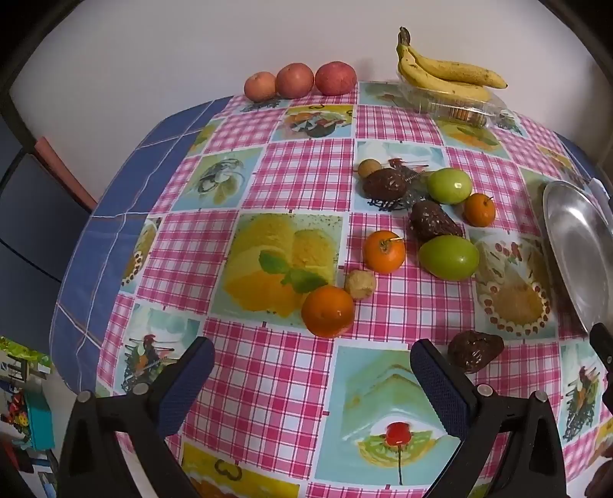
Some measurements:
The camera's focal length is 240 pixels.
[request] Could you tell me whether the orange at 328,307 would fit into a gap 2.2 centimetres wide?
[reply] no
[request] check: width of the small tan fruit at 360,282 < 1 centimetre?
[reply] no
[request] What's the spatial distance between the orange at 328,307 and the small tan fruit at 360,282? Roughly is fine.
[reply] 3 centimetres
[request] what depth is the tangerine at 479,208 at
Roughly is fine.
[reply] 18 centimetres
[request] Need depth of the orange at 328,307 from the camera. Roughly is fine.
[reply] 16 centimetres
